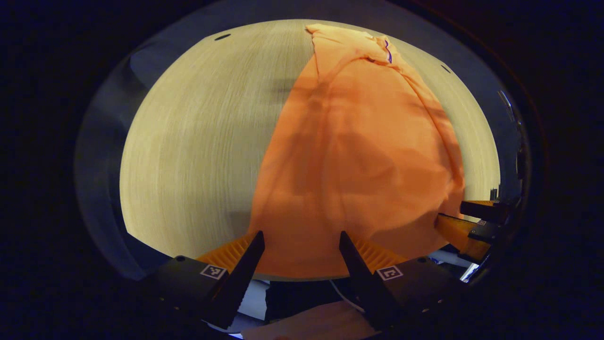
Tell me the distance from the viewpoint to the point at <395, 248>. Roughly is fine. 14 cm.
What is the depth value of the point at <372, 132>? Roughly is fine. 16 cm.
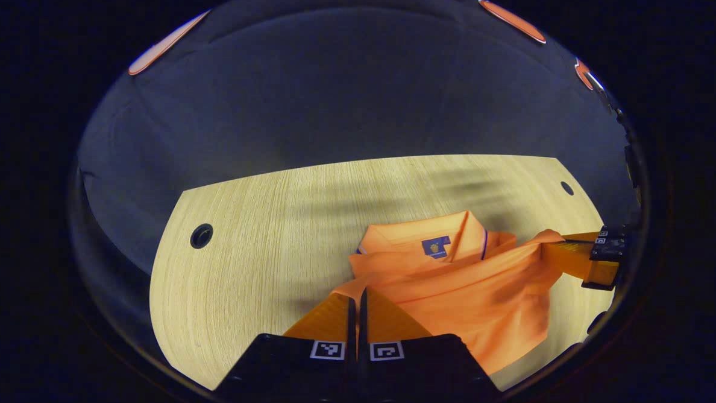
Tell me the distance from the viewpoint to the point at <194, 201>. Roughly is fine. 32 cm.
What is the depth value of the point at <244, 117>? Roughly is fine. 24 cm.
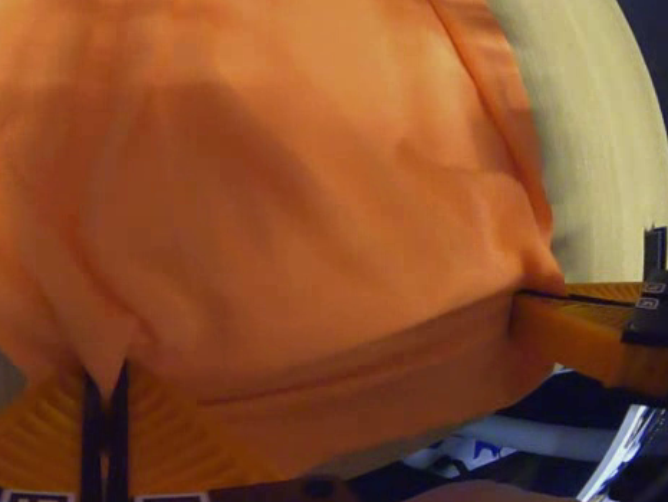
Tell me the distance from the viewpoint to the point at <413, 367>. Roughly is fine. 23 cm.
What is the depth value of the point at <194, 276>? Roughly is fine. 16 cm.
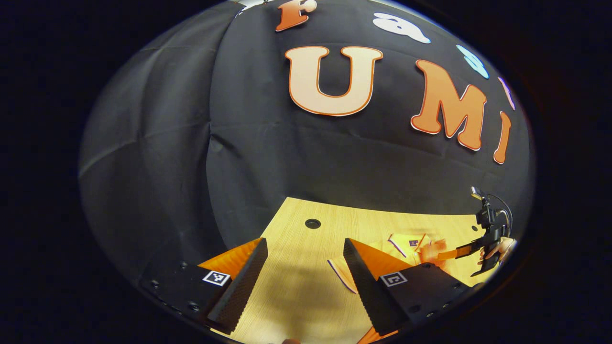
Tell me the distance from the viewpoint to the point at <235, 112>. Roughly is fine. 47 cm.
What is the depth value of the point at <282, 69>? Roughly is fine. 42 cm.
